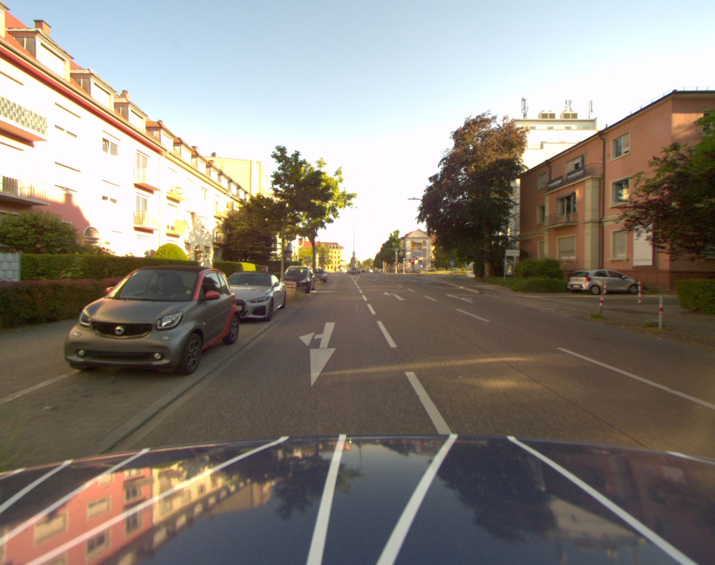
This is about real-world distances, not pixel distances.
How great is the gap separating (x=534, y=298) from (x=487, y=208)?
12012 mm

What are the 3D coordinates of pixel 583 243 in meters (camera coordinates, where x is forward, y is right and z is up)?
(25.63, 17.05, 2.95)

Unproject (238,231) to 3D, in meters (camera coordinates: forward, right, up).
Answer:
(35.44, -13.26, 5.62)

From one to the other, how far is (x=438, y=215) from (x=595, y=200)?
12085 millimetres

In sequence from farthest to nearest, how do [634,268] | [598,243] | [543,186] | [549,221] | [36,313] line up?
[543,186]
[549,221]
[598,243]
[634,268]
[36,313]

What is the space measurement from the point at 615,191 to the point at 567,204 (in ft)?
13.6

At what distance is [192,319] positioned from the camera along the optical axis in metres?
4.85

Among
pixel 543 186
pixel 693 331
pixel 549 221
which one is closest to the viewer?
pixel 693 331

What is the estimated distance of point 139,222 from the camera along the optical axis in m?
21.5

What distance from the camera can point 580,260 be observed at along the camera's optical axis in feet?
85.2

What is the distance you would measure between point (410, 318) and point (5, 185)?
16729 mm

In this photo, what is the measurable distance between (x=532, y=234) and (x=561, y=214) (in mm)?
4881

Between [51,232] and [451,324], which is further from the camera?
[51,232]

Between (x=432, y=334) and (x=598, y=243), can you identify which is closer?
(x=432, y=334)

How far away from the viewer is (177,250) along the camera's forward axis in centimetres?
2298

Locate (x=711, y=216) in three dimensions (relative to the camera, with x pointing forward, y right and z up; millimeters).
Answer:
(9067, 9357, 1752)

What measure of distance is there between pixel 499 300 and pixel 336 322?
40.3 ft

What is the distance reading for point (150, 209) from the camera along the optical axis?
2335cm

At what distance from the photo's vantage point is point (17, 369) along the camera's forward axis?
194 inches

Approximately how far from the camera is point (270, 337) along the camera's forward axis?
800 centimetres

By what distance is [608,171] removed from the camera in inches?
940

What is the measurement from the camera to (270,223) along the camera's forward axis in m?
16.1
